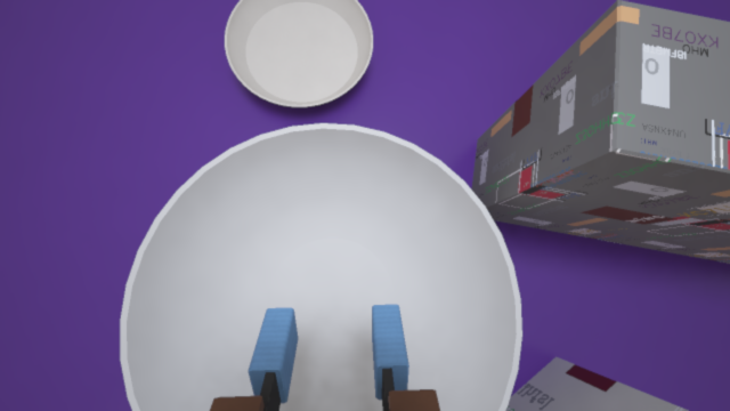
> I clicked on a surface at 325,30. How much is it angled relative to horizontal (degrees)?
About 0 deg
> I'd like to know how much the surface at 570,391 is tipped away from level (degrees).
About 90 deg
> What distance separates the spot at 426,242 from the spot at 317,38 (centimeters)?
About 16.6 centimetres
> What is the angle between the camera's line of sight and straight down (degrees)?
About 11 deg
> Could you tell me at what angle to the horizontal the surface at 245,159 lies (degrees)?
About 69 deg
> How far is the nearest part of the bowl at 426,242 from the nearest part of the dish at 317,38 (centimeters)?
About 4.1 centimetres
